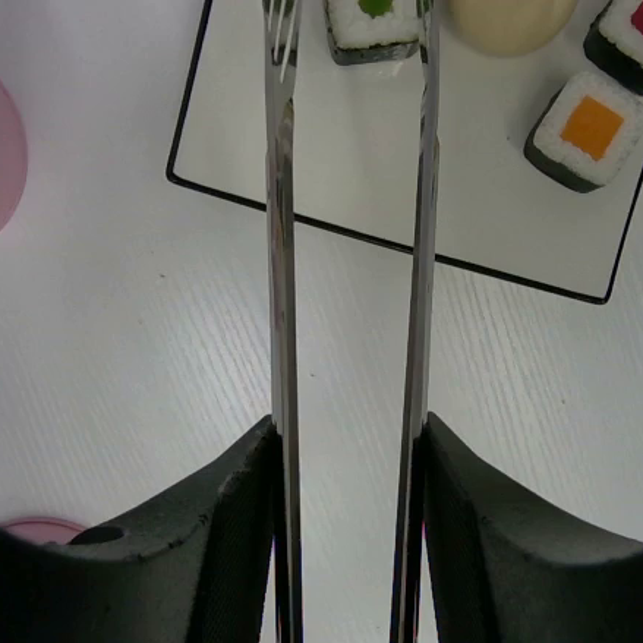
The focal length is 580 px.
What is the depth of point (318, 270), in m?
0.288
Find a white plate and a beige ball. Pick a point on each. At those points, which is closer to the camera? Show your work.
White plate: pixel (510, 223), depth ≈ 27.8 cm
Beige ball: pixel (504, 28), depth ≈ 24.2 cm
Depths: 24.2 < 27.8
Closer to the camera: beige ball
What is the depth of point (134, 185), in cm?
27.7
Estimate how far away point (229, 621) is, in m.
0.086
